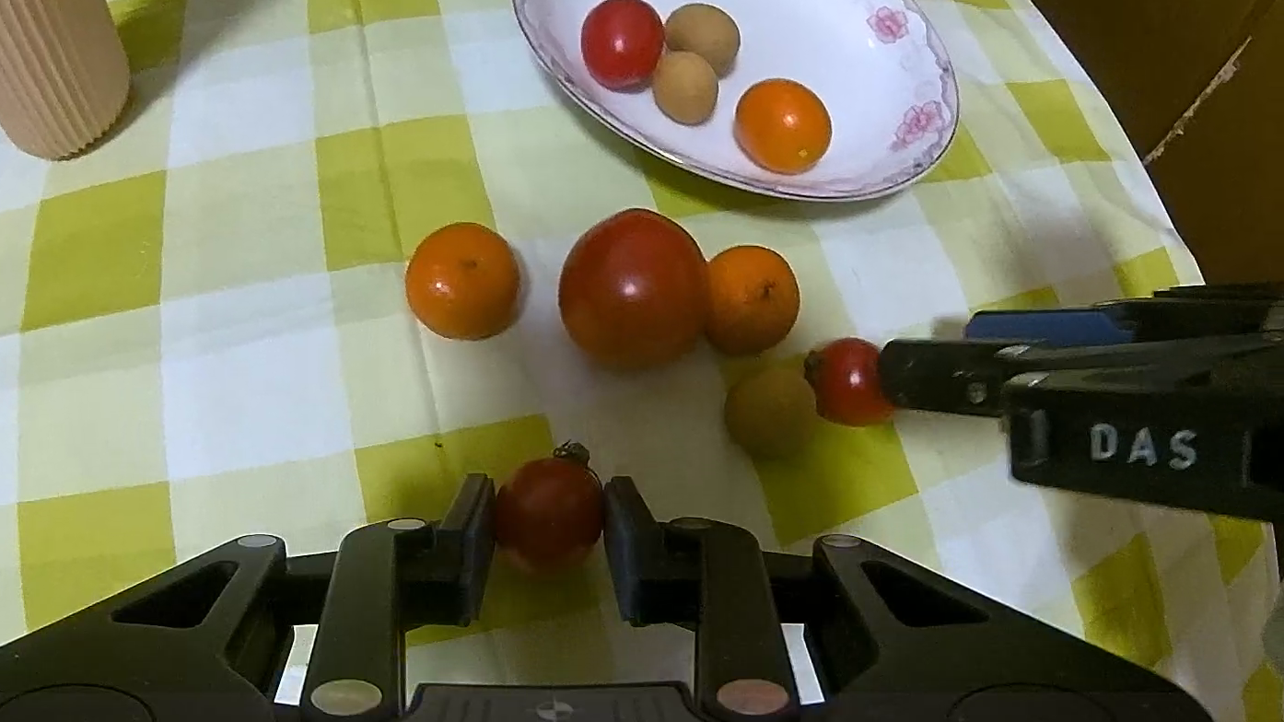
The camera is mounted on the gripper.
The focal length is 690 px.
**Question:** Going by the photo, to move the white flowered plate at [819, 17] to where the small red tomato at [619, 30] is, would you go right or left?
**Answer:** Left

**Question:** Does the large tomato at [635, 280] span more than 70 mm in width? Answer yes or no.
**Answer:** No

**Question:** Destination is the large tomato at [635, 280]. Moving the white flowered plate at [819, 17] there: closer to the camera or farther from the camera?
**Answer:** Closer

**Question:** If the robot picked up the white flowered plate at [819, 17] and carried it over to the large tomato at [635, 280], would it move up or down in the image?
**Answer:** Down

